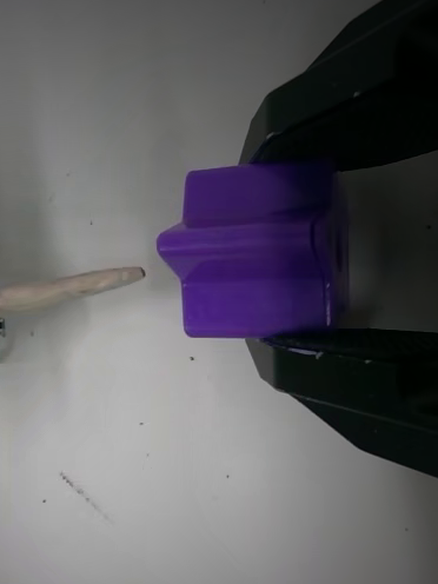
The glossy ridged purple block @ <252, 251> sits 7.4cm from the camera.
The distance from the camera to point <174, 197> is 11.3cm.
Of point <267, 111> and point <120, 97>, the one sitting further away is point <120, 97>.
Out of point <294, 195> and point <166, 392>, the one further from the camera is point <166, 392>.
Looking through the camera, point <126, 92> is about 11.9cm away.
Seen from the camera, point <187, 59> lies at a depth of 11.3cm.
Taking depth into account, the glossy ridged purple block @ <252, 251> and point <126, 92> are 7.0cm apart.
